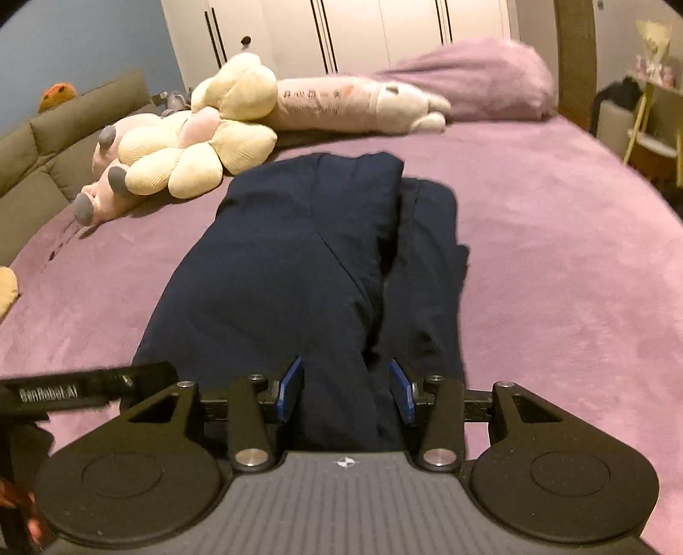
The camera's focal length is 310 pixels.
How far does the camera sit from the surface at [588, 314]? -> The depth is 234 mm.
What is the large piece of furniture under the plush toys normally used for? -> It is normally used for sleeping or resting on.
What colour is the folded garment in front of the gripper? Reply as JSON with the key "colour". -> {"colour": "navy blue"}
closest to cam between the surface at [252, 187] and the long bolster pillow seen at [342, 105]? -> I'd say the surface at [252, 187].
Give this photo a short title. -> Gripper Facing Folded Clothing on a Bed
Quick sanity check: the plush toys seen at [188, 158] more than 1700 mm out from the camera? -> No.
